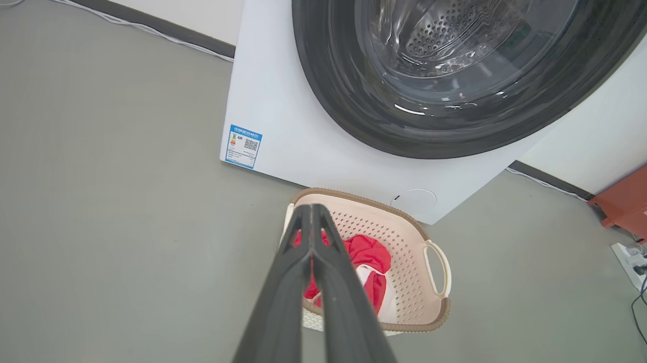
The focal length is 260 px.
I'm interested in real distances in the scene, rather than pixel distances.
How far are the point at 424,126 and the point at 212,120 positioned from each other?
53.5cm

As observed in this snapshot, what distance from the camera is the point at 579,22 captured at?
423 millimetres

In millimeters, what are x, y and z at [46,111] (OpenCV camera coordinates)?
(-595, -153, 538)

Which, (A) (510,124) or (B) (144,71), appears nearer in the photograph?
(A) (510,124)

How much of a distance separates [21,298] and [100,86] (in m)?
0.526

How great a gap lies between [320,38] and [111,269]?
496 millimetres

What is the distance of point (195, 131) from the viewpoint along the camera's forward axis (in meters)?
0.672

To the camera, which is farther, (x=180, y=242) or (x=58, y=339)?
(x=180, y=242)

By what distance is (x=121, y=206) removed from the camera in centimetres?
47.7

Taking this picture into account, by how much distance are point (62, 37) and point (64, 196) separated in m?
0.570

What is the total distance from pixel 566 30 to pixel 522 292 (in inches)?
28.52

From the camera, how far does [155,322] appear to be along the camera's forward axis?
385 mm

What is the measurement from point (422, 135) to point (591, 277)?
109.2 centimetres

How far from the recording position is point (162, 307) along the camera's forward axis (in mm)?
402

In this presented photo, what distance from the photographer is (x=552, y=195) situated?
1342 millimetres

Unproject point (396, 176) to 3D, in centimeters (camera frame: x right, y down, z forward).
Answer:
(17.5, -1.2, 65.5)

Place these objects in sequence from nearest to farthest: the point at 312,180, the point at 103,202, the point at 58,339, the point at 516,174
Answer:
the point at 58,339 → the point at 103,202 → the point at 312,180 → the point at 516,174

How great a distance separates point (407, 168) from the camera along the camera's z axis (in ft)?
2.077

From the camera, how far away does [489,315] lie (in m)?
0.692

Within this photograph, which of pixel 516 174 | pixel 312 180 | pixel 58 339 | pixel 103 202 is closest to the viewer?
pixel 58 339

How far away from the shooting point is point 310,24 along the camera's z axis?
0.404 meters

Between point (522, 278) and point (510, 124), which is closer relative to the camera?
point (510, 124)

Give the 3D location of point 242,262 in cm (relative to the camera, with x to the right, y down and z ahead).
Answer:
(-15.6, 15.6, 50.2)
